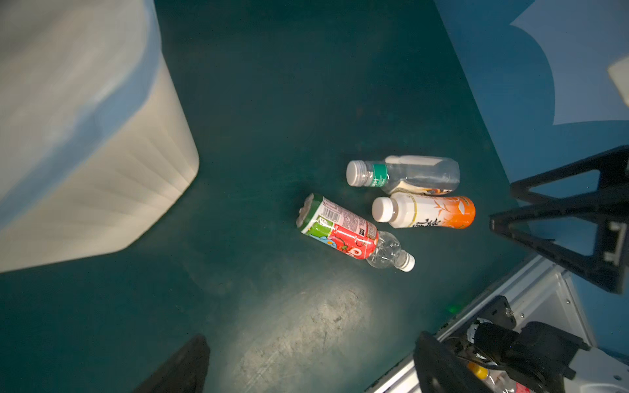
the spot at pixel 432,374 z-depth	7.6 centimeters
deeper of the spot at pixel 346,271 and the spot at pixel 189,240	The spot at pixel 346,271
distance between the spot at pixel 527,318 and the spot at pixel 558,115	40.3 centimeters
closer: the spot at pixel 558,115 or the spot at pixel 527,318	The spot at pixel 558,115
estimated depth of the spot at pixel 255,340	33.6 centimeters
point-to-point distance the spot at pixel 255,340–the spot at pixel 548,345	44.3 centimeters
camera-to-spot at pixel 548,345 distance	32.9 centimeters
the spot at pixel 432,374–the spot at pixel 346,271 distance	31.6 centimeters
